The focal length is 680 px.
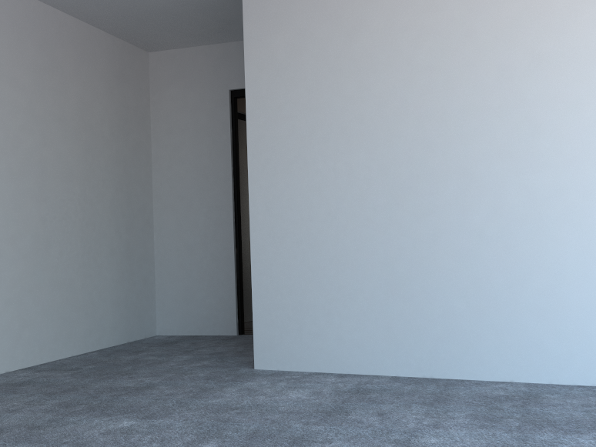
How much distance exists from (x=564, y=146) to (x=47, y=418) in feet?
8.96

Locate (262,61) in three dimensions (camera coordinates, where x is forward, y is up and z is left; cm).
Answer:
(411, 98, 21)

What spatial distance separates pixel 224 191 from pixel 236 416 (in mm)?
3127

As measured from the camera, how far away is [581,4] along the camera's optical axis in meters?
3.21

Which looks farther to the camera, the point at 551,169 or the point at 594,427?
the point at 551,169

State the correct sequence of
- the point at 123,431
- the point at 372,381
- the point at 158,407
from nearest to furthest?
1. the point at 123,431
2. the point at 158,407
3. the point at 372,381

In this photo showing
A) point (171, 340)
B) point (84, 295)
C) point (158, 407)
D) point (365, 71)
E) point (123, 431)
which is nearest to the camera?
point (123, 431)

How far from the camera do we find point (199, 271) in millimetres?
5922

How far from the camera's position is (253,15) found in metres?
4.15

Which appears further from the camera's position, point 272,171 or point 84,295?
point 84,295

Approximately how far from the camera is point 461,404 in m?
2.94

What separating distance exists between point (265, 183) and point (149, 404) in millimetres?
1450

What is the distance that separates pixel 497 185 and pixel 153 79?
12.2 feet

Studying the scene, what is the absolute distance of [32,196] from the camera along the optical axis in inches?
187

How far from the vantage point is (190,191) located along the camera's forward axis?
5.97 meters

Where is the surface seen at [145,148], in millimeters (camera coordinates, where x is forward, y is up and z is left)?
(6023, 648, 1317)

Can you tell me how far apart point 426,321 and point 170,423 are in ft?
4.68

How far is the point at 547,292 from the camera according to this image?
3.27m

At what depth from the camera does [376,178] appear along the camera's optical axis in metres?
3.73

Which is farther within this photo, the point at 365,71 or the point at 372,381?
the point at 365,71

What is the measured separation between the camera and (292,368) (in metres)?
3.98

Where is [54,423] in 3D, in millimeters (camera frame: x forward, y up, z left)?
(3021, -863, 1045)

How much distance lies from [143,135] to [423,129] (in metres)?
3.15
